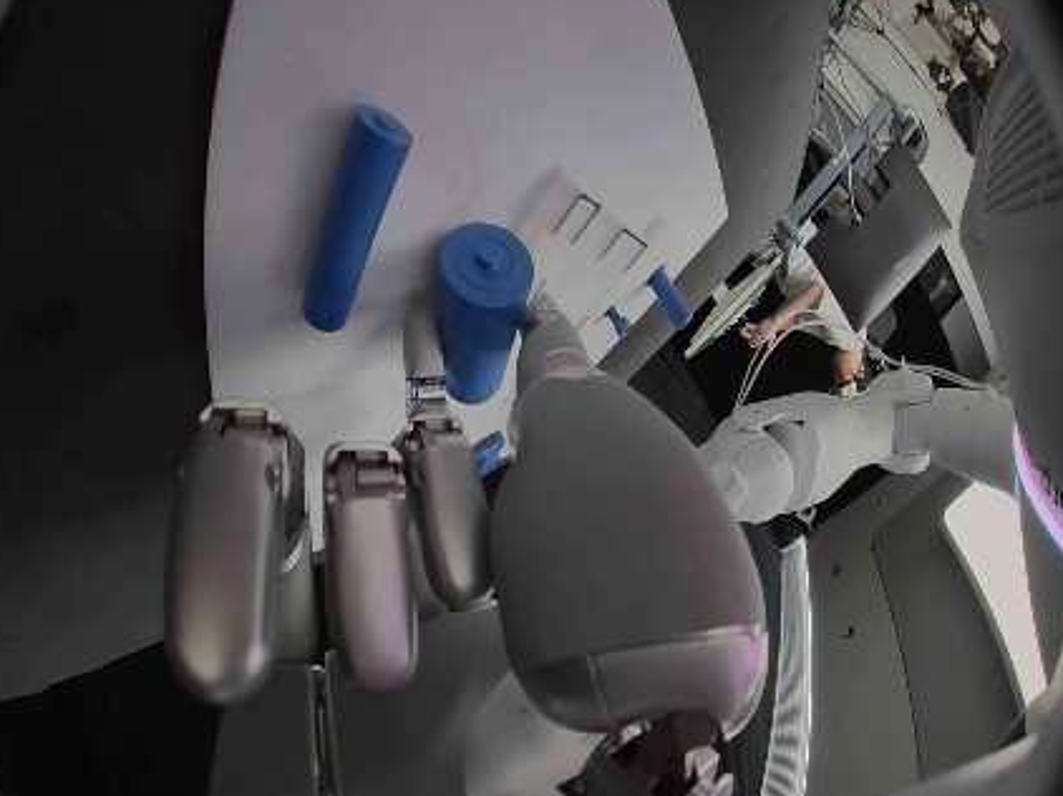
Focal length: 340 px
What distance separates the longer blue rod seen at (356, 217) from the camera? A rough figure will do. Use a full sentence.
=> The estimated depth of the longer blue rod seen at (356, 217) from the camera is 7 centimeters.
Guess the length of the longer blue rod seen at (356, 217). A rough figure will do. Use a full sentence.
=> The maximum extent of the longer blue rod seen at (356, 217) is roughly 5 centimeters.
